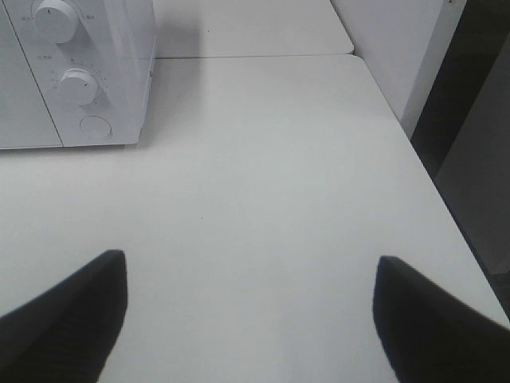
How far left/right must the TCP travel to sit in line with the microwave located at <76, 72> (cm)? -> 18.2 centimeters left, roughly.
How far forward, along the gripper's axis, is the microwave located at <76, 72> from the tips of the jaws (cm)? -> 34.0 centimeters ahead.
